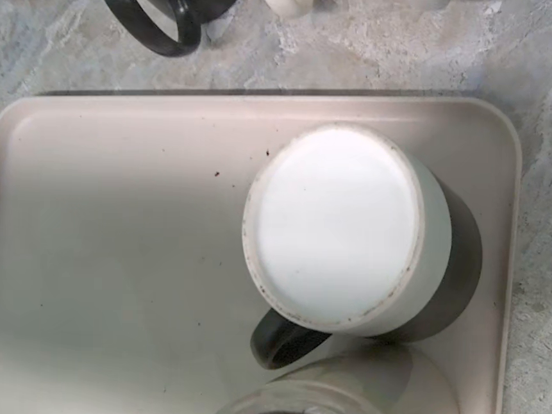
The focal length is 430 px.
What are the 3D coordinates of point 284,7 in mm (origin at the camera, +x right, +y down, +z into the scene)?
(9, -100, 256)

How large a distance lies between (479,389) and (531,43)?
0.182m

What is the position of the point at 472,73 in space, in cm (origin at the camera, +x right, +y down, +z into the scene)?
(11.2, -7.3, 23.7)

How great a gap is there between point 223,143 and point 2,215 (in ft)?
0.617

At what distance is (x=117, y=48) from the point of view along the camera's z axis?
14.84 inches

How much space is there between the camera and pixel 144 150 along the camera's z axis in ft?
1.119

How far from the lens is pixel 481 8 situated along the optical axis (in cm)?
24.2

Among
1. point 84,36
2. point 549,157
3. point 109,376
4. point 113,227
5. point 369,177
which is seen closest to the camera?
point 369,177

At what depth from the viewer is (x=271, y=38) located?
12.26 inches

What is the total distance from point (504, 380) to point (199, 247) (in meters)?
0.202

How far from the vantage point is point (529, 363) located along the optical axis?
7.48 inches

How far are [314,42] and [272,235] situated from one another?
175 millimetres

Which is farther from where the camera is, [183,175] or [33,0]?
[33,0]

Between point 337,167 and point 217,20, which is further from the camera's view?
point 217,20

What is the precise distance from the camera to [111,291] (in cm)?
33.2

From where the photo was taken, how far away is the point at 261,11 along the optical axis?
1.048 feet

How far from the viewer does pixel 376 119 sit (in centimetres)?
25.7

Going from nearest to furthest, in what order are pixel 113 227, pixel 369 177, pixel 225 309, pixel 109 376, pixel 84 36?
1. pixel 369 177
2. pixel 225 309
3. pixel 109 376
4. pixel 113 227
5. pixel 84 36

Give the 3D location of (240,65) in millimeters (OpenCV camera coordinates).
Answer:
(-18, -87, 319)

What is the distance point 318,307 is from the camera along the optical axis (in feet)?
0.475

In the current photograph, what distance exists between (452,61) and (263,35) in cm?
13.0

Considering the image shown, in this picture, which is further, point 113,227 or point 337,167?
point 113,227

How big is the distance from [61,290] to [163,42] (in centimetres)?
17.8
